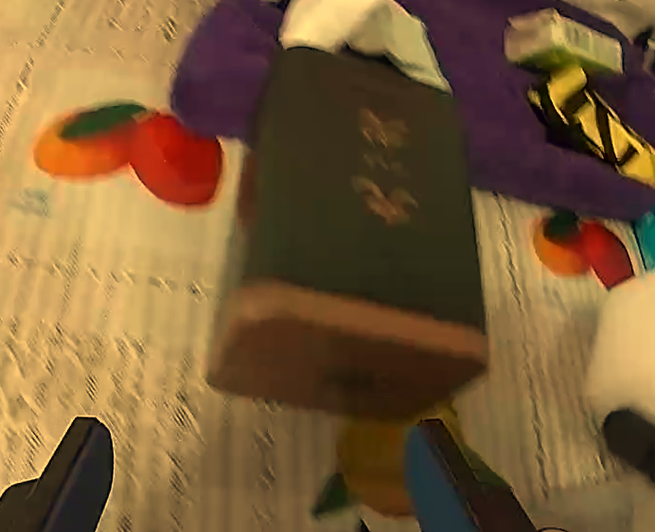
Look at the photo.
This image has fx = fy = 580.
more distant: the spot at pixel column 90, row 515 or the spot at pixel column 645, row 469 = the spot at pixel column 645, row 469
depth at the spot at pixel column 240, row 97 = 9.4 inches
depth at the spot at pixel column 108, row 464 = 4.4 inches
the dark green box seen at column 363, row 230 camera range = 6.8 inches
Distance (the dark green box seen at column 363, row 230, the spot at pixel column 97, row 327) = 3.9 inches
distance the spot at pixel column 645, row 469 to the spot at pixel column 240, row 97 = 8.4 inches
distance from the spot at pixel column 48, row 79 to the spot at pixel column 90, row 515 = 8.5 inches
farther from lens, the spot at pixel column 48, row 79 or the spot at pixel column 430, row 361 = the spot at pixel column 48, row 79
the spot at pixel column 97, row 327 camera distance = 7.6 inches
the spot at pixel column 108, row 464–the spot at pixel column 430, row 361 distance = 3.8 inches
